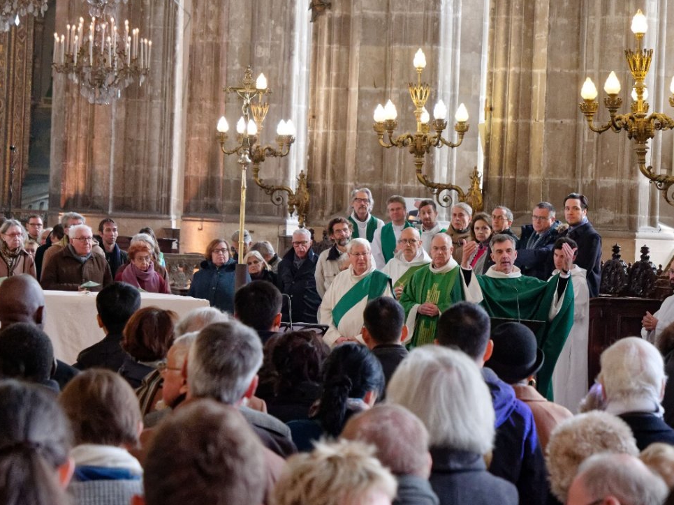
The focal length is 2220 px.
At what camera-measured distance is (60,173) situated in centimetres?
3478

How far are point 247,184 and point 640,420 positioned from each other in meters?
25.6

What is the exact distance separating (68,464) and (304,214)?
24827 mm

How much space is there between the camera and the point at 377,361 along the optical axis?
8422 millimetres

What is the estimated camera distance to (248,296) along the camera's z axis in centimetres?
1122

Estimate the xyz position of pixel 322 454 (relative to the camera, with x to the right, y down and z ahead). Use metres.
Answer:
(-0.03, 0.47, 5.13)

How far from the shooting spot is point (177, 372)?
8575mm

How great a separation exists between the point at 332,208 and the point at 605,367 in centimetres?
2183

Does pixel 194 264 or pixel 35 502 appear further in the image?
pixel 194 264

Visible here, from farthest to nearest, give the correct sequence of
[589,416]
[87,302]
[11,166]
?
[11,166] > [87,302] > [589,416]

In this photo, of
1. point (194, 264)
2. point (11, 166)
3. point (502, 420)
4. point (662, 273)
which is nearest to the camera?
point (502, 420)

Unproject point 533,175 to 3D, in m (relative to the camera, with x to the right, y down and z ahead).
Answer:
(2.64, -1.04, 29.88)

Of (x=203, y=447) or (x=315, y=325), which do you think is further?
(x=315, y=325)

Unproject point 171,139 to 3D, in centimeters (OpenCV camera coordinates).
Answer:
(-261, -179, 3511)

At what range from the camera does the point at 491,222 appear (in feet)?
66.5

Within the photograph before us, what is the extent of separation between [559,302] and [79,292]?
3576 millimetres

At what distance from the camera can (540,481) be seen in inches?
339

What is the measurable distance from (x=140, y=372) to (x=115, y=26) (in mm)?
22872

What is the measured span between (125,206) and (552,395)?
1890 centimetres

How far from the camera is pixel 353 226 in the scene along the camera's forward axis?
2131cm

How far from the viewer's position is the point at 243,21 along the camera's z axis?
1346 inches

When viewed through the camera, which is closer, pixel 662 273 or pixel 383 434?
pixel 383 434

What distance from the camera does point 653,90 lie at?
27.0 metres
